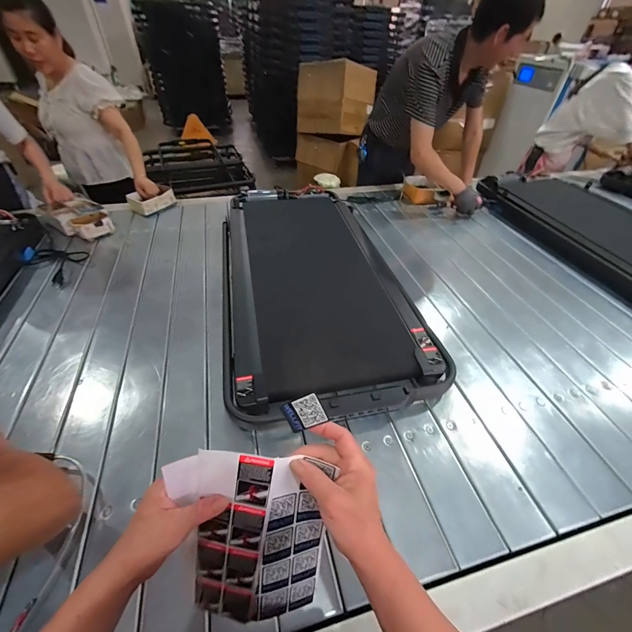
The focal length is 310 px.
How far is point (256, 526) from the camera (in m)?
0.341
